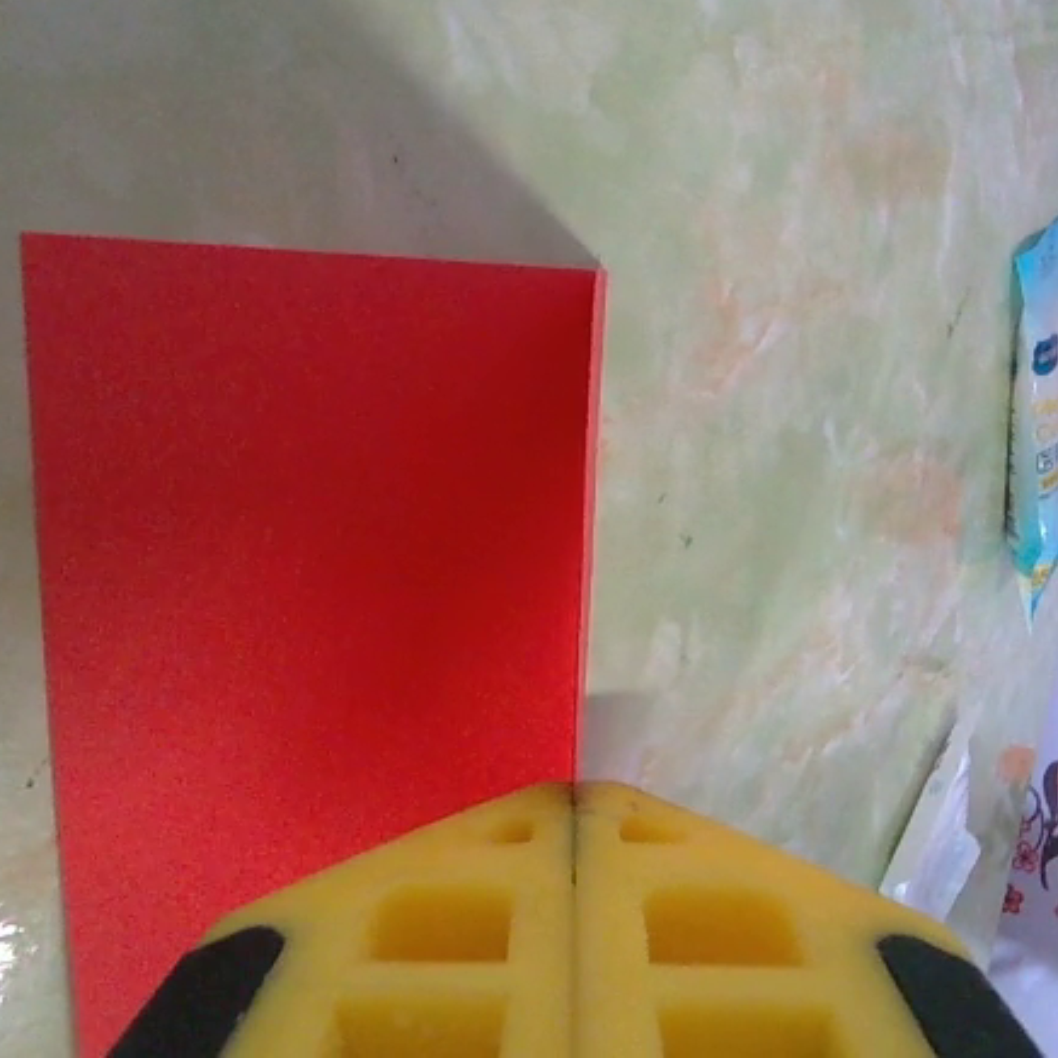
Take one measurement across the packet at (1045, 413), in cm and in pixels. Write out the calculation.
True size ≈ 17.5 cm
Edge pixels: (1040, 601), (1051, 224)
Size in the image = √((1051 - 1040)² + (601 - 224)²) = 377 px
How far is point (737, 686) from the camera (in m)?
0.243
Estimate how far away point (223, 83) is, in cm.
10.9
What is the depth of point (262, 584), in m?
0.121
